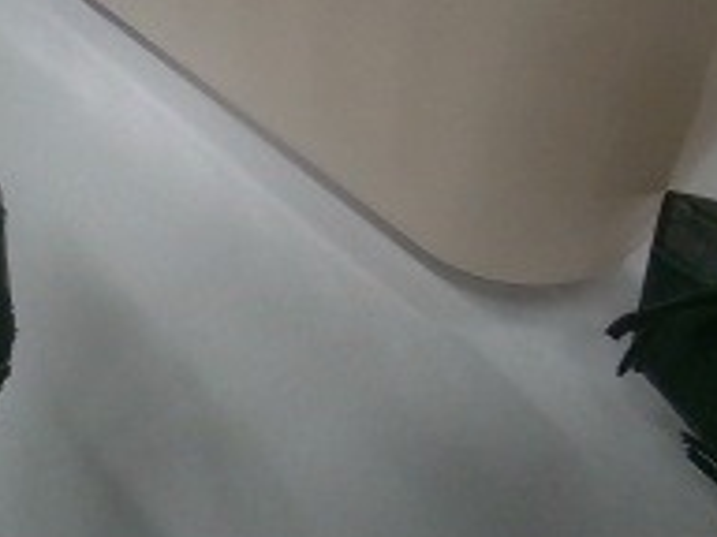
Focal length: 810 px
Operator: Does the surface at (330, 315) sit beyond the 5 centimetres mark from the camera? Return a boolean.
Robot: true
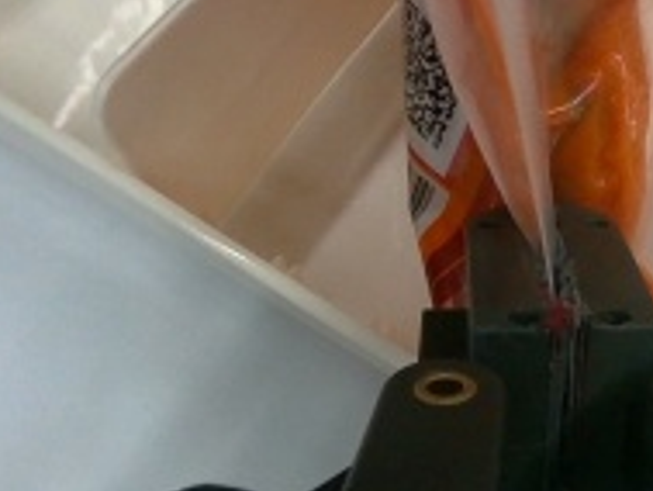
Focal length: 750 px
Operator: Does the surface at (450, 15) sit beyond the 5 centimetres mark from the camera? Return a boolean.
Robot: true
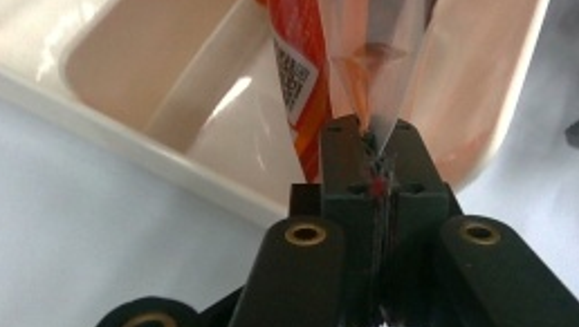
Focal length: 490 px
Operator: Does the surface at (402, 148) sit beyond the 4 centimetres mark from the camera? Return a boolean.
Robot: true
